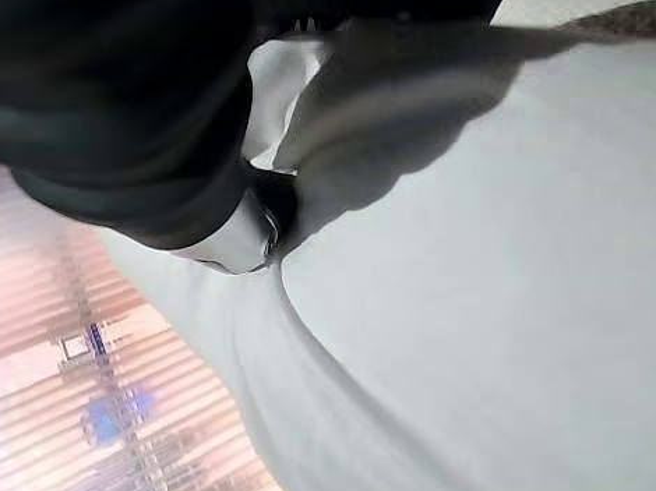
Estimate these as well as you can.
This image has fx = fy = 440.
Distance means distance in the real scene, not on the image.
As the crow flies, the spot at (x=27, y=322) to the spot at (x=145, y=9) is 1239 millimeters.
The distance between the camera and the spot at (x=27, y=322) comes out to 1037 millimeters.
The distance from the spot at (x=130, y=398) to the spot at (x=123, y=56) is 1233 millimeters.
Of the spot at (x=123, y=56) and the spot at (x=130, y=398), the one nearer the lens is the spot at (x=123, y=56).
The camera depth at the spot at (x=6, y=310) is 1007 millimeters.
